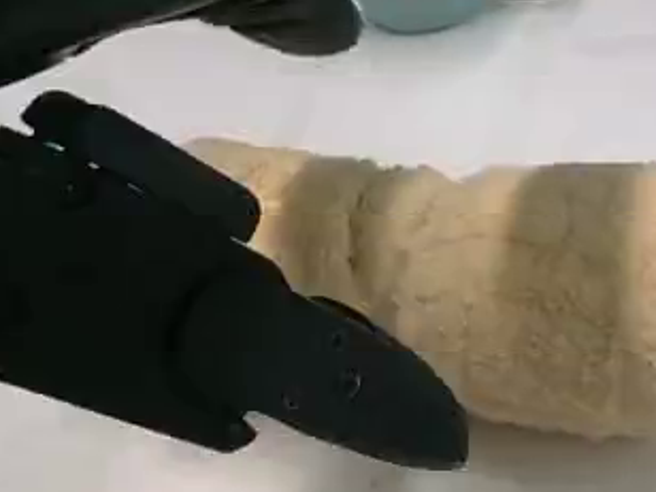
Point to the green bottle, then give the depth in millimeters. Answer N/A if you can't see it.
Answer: N/A
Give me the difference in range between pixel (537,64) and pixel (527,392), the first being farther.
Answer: 145 millimetres
